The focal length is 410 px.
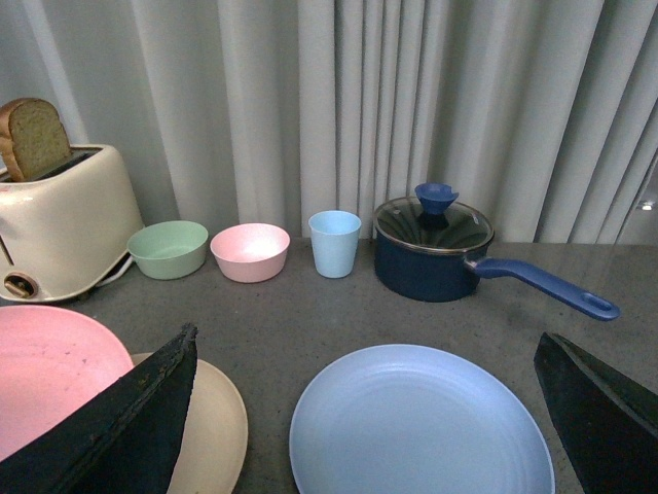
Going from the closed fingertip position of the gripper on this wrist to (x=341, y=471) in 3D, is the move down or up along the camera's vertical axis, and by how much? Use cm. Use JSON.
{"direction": "down", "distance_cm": 16.7}

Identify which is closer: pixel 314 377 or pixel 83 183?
pixel 314 377

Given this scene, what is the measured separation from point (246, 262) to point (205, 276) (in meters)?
0.085

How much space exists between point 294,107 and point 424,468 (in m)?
0.525

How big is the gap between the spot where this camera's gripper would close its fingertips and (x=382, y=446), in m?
0.316

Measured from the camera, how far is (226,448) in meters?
0.355

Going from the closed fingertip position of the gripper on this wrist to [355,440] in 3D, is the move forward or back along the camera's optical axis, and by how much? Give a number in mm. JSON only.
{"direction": "forward", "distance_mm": 277}

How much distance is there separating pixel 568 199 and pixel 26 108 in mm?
814

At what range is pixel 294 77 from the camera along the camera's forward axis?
61.5 cm

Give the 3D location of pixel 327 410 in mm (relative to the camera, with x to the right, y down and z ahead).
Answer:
(-2, 154, 398)

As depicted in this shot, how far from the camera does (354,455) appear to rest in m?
0.364

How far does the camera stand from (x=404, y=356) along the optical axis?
0.448 m

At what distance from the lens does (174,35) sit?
1.884 ft

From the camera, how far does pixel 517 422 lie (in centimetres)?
38.2

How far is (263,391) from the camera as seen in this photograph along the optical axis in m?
0.434

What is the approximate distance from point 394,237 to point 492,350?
188 mm

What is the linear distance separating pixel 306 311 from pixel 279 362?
0.326 ft

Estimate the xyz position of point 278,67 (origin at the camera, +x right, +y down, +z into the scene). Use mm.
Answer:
(-76, -274, 606)

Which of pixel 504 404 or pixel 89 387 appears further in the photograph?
pixel 504 404

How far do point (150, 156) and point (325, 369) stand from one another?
1.633 feet

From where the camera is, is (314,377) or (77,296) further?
(77,296)

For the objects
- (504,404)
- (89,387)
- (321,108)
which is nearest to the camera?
(89,387)

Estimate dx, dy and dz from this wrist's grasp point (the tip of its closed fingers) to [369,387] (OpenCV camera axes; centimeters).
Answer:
(3.4, 11.9, 32.6)

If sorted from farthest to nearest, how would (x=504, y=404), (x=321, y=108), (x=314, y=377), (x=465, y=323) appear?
(x=321, y=108) → (x=465, y=323) → (x=314, y=377) → (x=504, y=404)

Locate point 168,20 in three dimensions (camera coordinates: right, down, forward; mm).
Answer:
(-223, -320, 560)

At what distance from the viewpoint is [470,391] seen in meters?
0.421

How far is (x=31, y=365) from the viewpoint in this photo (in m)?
0.307
